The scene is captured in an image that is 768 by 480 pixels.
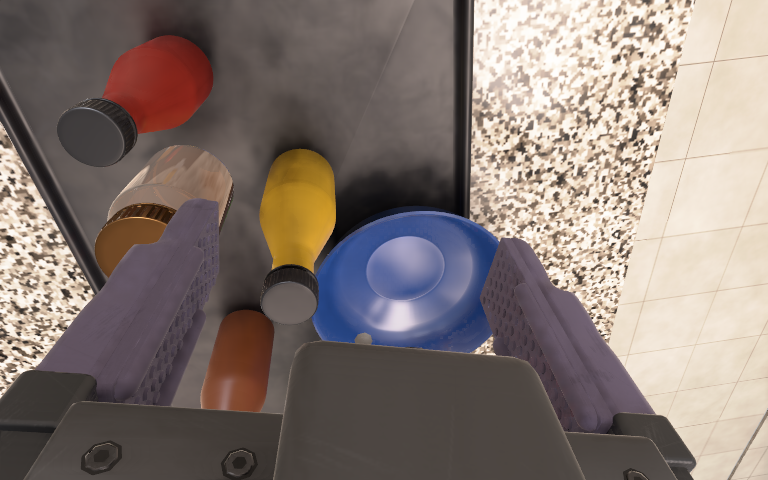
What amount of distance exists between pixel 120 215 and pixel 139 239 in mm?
18

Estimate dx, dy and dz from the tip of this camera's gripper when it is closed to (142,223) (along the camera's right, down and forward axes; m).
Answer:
(-0.131, -0.014, 0.102)

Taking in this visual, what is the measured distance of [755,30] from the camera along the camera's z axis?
126.9 centimetres

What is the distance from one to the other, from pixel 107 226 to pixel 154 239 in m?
0.025

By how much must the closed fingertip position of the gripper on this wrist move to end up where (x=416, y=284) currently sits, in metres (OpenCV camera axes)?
(0.040, 0.038, 0.279)

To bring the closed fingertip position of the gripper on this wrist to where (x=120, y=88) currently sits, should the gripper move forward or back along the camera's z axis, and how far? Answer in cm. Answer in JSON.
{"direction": "forward", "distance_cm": 6.6}

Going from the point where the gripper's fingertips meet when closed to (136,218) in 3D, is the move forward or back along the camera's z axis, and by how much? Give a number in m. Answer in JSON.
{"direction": "forward", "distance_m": 0.100}

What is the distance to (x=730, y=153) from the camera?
1470mm

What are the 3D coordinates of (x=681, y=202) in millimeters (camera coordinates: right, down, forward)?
(1023, -129, 1550)

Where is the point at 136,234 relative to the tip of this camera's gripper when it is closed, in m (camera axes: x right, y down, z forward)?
(-0.136, -0.008, 0.105)

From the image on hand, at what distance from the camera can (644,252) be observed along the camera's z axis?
5.410 feet

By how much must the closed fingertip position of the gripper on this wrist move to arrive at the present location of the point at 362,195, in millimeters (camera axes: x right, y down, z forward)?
(-10, -43, 230)

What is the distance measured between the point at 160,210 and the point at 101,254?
0.141ft

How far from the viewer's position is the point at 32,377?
0.253 feet

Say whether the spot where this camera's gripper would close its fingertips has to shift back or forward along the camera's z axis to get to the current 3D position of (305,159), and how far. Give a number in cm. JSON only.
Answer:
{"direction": "forward", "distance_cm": 17.4}

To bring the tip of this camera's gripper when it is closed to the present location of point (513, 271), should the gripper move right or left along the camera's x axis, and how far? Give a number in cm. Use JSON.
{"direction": "right", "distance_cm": 4.9}

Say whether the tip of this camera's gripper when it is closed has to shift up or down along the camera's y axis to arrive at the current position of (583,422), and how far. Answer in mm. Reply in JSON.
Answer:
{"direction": "down", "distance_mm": 34}

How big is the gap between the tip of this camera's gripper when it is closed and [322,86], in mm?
219

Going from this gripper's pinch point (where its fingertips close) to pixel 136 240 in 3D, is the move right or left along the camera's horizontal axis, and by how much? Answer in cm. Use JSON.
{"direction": "left", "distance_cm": 13.7}

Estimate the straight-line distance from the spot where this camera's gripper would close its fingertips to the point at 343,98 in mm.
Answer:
218
